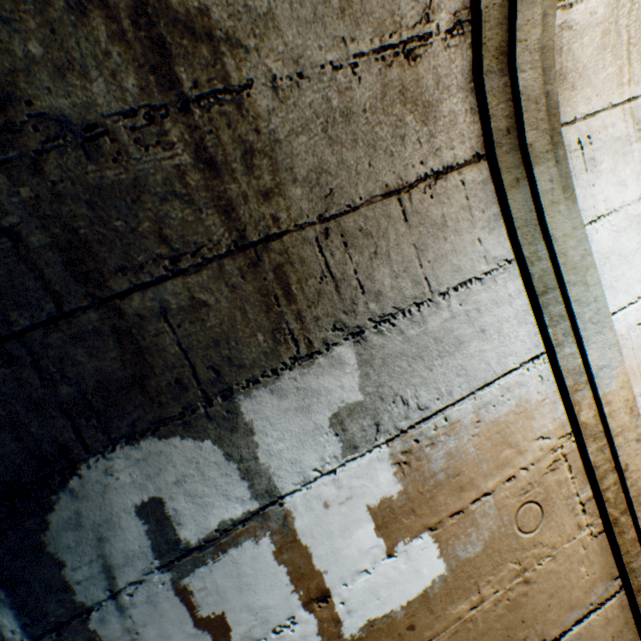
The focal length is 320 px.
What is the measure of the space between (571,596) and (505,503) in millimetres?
484

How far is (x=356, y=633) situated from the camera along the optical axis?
0.96 metres

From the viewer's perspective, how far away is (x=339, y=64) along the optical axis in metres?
0.78

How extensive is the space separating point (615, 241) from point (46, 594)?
1.97 meters

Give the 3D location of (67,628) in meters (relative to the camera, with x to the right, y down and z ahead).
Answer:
(-0.62, 0.75, 0.78)

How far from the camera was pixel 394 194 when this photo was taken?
92 centimetres

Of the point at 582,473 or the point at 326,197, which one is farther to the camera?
the point at 582,473

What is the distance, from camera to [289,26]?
0.71 meters

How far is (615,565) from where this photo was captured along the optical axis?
119 cm

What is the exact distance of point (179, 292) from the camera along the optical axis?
797 millimetres

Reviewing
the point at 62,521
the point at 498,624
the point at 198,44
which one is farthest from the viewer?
the point at 498,624

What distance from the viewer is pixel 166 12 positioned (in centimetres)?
62

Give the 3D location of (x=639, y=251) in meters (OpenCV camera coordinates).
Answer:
(1.16, -0.25, 1.16)

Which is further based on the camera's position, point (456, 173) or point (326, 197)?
point (456, 173)

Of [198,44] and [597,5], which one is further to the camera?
[597,5]

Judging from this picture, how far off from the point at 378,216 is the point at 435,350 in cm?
44

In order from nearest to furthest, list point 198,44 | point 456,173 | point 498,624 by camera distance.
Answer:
point 198,44
point 456,173
point 498,624

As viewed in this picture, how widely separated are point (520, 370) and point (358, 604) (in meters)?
0.88

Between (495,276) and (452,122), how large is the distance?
477mm

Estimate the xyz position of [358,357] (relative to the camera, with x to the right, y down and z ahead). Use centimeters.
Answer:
(11, 11, 93)

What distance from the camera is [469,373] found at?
1015mm

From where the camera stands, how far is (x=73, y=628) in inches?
30.8

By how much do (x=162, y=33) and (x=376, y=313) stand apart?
79cm
